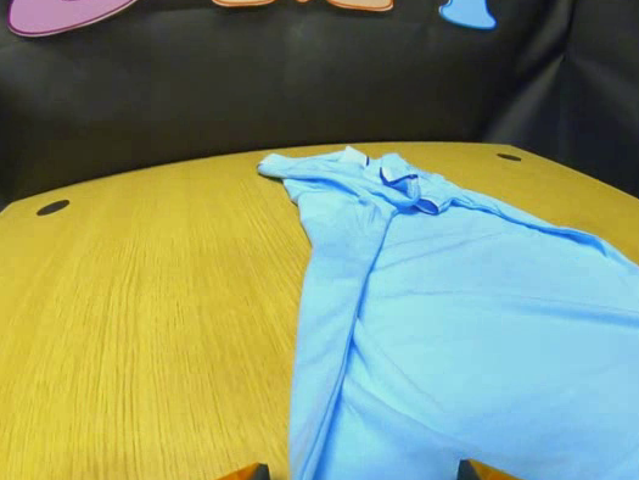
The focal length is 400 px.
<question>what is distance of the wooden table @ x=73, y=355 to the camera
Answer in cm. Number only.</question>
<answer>20.7</answer>
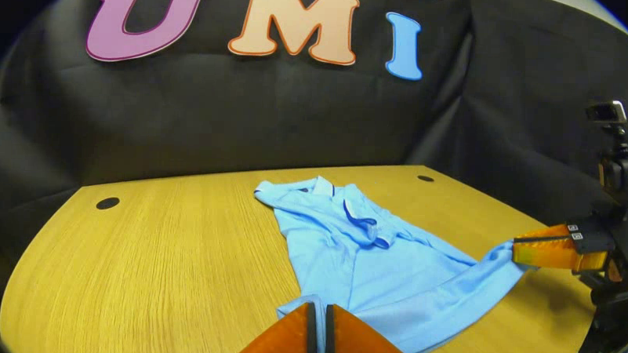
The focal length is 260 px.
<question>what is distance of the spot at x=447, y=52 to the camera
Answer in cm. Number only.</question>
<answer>71.3</answer>
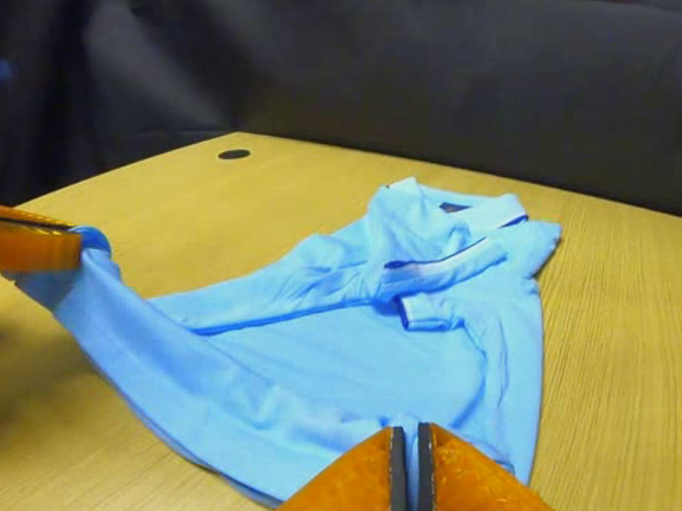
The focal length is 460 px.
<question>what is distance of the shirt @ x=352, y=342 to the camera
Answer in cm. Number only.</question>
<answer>30.6</answer>
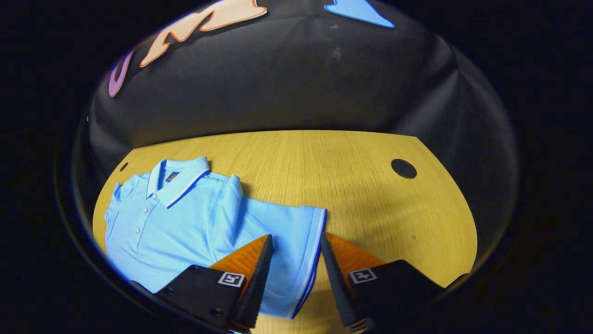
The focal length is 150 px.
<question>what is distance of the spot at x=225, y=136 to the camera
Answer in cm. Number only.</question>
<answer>33.7</answer>
